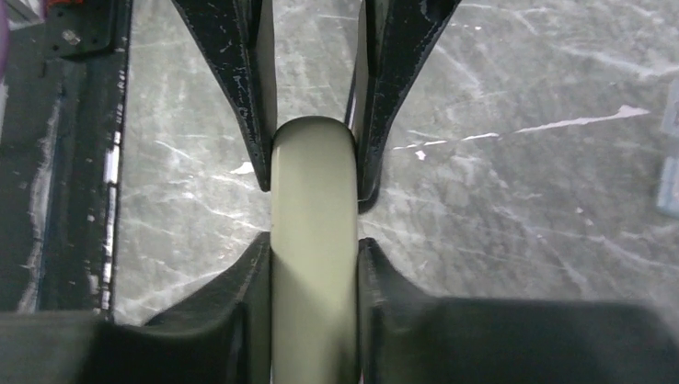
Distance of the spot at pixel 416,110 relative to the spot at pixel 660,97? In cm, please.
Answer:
approx. 18.7 cm
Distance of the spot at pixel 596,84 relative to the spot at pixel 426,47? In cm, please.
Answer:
approx. 28.9 cm
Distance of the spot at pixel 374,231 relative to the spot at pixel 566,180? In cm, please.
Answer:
approx. 14.8 cm
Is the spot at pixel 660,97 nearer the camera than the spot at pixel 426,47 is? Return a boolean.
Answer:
false
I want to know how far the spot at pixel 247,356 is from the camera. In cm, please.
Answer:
approx. 9.2 cm
